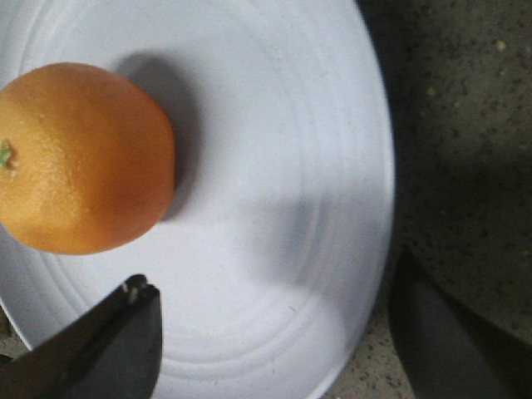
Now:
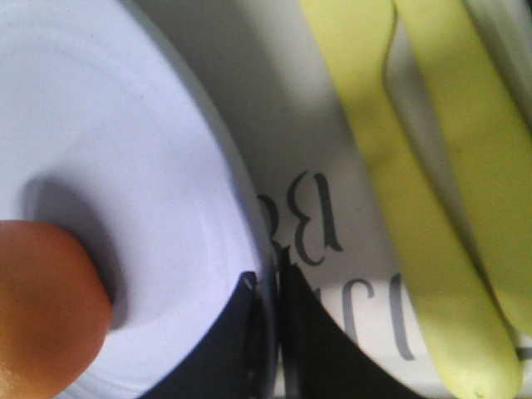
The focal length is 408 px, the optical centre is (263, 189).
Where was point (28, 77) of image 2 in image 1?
out of view
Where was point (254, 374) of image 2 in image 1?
on the gripper
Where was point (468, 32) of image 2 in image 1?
out of view
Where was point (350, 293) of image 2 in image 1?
out of view
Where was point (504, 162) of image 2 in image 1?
out of view
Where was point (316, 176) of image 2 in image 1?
out of view
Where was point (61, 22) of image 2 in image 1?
out of view
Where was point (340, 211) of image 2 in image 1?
out of view
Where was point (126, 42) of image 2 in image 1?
out of view
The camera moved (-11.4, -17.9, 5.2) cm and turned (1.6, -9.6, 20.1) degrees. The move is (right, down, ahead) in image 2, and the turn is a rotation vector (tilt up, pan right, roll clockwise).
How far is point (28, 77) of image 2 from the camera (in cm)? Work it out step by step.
Same point in image 1: out of view, so can't triangulate
Depth ~ 15.8 cm
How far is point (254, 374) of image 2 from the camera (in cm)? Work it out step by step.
Same point in image 1: it moves with the camera, so can't triangulate
Depth ~ 7.5 cm
